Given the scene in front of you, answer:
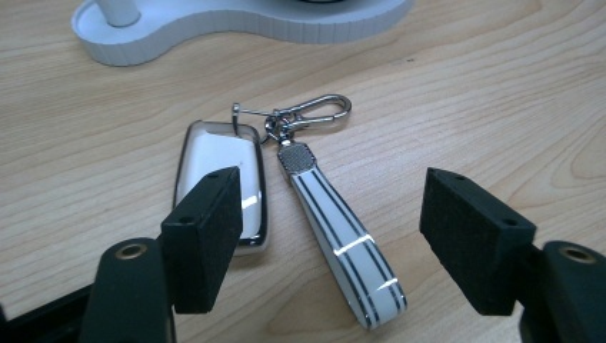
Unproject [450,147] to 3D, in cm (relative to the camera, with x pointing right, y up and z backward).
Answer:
(8.2, 1.3, -17.2)

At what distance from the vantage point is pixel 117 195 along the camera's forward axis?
15.0 cm

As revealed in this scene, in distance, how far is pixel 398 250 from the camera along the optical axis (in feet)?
0.465

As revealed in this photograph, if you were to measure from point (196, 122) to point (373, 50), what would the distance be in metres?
0.127

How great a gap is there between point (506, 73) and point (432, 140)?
0.084m

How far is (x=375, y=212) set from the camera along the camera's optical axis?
151mm

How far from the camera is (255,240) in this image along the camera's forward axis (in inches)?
5.08

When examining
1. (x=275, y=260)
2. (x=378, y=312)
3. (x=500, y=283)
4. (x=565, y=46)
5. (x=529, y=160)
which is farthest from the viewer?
(x=565, y=46)

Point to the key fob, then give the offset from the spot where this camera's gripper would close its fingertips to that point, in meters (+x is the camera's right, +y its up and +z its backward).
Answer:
(216, 150), offset (-0.051, 0.018, -0.036)

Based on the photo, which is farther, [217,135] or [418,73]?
[418,73]

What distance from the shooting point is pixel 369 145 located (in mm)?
170

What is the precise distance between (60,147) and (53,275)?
0.221 feet

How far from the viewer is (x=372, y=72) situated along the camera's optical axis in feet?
0.649

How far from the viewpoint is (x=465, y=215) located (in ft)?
0.247

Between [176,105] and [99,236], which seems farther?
[176,105]

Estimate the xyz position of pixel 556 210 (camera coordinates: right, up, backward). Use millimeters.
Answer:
(128, -20, -155)

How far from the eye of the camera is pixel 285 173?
0.153 m

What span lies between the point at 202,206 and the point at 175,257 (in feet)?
0.042

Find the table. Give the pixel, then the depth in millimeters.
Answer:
(499,92), 194 millimeters
